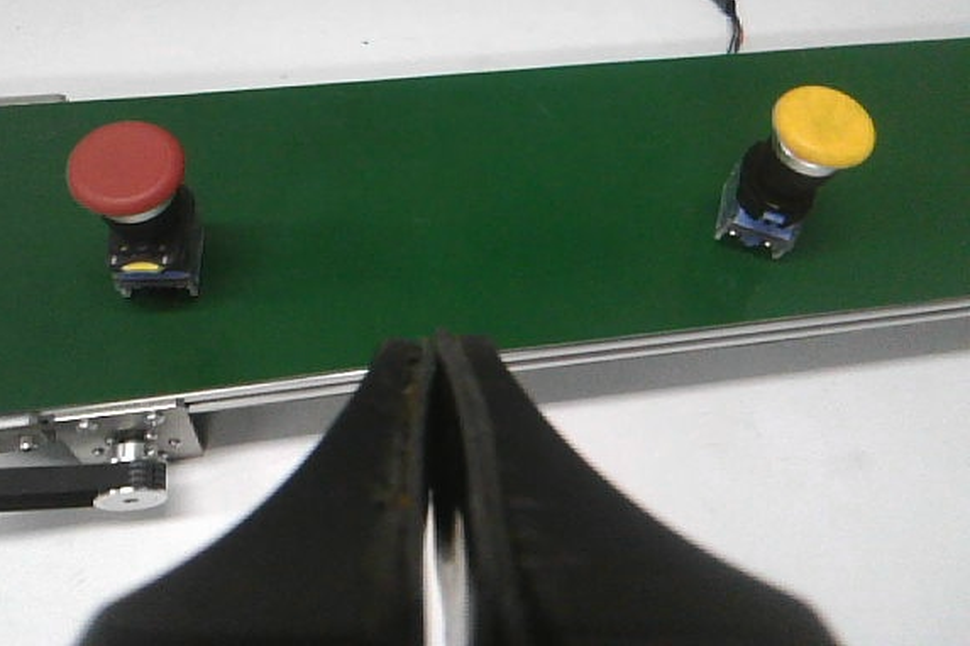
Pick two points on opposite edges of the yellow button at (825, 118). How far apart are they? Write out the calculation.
Physical size ~ 3.0 cm
Opposite edges: (816, 164), (831, 88)
Size in pixels = sqrt((831 - 816)**2 + (164 - 88)**2) = 77 px
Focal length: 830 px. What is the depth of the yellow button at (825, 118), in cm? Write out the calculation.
Depth = focal length * physical size / size in pixels = 830 * 3.0 / 77 = 32.3 cm
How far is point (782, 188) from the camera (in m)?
0.325
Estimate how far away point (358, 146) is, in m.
0.383
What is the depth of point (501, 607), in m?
0.065
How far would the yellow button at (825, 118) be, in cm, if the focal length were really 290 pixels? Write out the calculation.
Depth = focal length * physical size / size in pixels = 290 * 3.0 / 77 = 11.3 cm
